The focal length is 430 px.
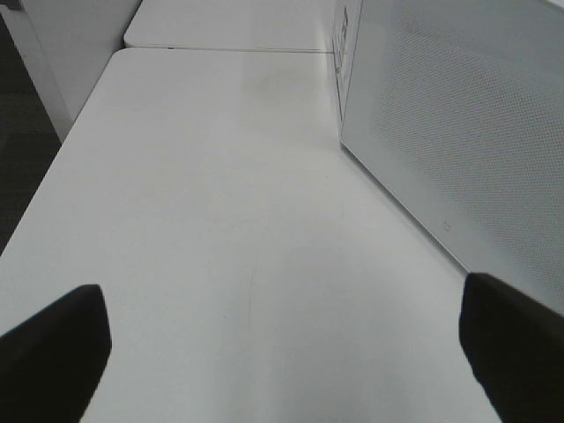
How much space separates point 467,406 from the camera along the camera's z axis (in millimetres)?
342

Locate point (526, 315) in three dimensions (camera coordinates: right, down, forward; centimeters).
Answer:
(5.2, 2.6, 9.3)

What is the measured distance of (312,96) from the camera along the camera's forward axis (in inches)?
24.45

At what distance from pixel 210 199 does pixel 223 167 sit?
0.172 ft

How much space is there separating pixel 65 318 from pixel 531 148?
1.045 ft

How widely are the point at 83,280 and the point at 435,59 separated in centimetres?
37.2

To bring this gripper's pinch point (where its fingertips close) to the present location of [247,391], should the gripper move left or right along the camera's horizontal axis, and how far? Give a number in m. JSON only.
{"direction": "left", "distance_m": 0.026}

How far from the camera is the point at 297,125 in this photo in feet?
1.891

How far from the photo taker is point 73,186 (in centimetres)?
49.5

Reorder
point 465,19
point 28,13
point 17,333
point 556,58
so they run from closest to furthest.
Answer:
1. point 17,333
2. point 556,58
3. point 465,19
4. point 28,13

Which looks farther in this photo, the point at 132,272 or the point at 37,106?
the point at 37,106

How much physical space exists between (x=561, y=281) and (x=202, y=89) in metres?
0.491

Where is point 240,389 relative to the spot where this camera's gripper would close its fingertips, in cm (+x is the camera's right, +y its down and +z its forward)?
(-3.2, 12.5, 22.7)

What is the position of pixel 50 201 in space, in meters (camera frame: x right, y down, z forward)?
(-0.252, 0.010, 0.480)

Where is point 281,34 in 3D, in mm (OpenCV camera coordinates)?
(2, -267, 740)

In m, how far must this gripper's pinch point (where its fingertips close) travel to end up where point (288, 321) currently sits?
0.280

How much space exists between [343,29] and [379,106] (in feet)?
0.577

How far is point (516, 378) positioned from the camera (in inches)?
3.80

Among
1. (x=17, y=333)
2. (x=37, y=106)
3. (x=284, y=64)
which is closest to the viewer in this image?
(x=17, y=333)

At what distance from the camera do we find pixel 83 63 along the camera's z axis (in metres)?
0.596

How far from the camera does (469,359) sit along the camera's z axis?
11.8cm

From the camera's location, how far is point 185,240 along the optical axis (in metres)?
0.447

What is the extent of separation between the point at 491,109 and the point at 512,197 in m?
0.071

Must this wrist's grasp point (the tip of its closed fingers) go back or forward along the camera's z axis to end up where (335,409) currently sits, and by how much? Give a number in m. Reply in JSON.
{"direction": "forward", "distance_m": 0.219}

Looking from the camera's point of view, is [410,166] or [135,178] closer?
[410,166]

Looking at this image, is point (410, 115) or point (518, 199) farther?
point (410, 115)

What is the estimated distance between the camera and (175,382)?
1.152 ft
